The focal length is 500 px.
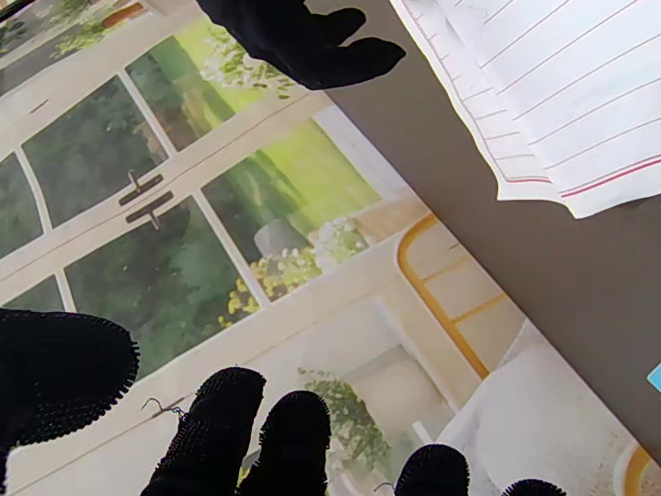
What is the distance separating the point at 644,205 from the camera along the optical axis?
28.6 cm

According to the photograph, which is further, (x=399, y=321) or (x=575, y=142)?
(x=399, y=321)

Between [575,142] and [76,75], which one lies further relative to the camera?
[76,75]

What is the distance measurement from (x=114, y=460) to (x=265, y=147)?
429 millimetres

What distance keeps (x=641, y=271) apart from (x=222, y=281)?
391mm

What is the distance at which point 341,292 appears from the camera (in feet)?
1.829

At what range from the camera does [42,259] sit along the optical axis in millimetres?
624

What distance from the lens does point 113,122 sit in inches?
29.42

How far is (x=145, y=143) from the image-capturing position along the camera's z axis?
716mm

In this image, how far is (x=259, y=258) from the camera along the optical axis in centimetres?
58.6

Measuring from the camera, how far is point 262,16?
0.918 ft

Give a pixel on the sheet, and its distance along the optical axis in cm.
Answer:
(621, 76), 24.3 cm

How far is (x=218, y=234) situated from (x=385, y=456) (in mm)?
315

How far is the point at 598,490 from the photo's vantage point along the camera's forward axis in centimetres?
46.1

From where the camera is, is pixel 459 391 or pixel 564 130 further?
pixel 459 391

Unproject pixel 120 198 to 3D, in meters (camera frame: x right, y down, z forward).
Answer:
(-0.290, -0.069, 0.664)

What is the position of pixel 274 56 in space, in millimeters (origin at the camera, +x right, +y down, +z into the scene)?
(-34, -109, 297)

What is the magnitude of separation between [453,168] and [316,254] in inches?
7.05
